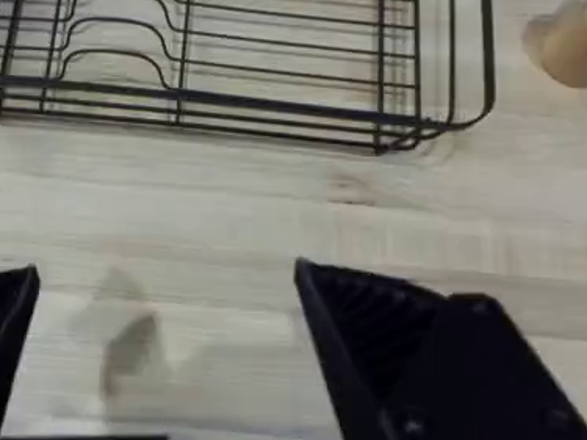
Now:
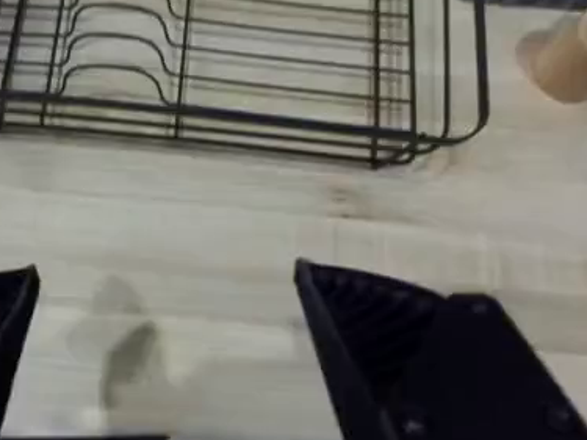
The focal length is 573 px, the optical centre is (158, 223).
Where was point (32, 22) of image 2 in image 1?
[31, 7]
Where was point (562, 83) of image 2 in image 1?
[569, 68]
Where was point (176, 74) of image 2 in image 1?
[177, 59]
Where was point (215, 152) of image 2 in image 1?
[216, 138]
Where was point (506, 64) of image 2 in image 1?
[512, 49]
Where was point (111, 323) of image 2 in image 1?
[112, 311]
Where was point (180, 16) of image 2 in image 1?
[182, 0]
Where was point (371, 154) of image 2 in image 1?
[375, 139]
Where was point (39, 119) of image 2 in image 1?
[39, 105]
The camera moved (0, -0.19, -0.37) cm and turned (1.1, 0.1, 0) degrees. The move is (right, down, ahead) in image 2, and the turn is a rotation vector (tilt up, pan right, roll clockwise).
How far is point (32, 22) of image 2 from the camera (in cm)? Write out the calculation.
Match in image 1: (31, 7)
Lens distortion: small
Without the rotation = (31, 7) rotated by (-1.1, -0.1, 0) degrees = (31, 19)
Disparity in y = 19 - 22 = -3 px, too small to triangulate
Depth ≈ 50.3 cm
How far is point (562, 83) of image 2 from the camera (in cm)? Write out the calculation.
Match in image 1: (569, 68)
Lens distortion: small
Without the rotation = (569, 68) rotated by (-1.1, -0.1, 0) degrees = (565, 80)
Disparity in x = 565 - 562 = 3 px, too small to triangulate
Depth ≈ 47.4 cm
